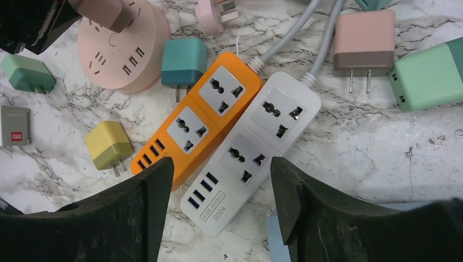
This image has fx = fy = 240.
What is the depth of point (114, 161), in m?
0.27
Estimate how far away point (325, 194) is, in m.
0.09
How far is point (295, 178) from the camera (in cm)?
10.4
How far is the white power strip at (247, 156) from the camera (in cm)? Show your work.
True size ≈ 15.7 cm
Edge pixels: (197, 226), (302, 83)
Apparent size = √((302 - 197)² + (226 - 83)²) = 177 px
Depth = focal length × true size / apparent size = 240 × 15.7 / 177 = 21.3 cm
